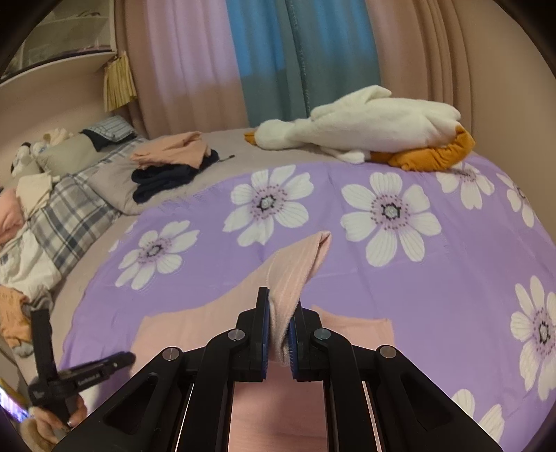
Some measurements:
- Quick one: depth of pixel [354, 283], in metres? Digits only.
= 0.327
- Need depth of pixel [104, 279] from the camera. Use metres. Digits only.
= 0.432
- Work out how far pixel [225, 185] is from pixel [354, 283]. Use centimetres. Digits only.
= 43.4
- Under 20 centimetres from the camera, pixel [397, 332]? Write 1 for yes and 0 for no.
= 0
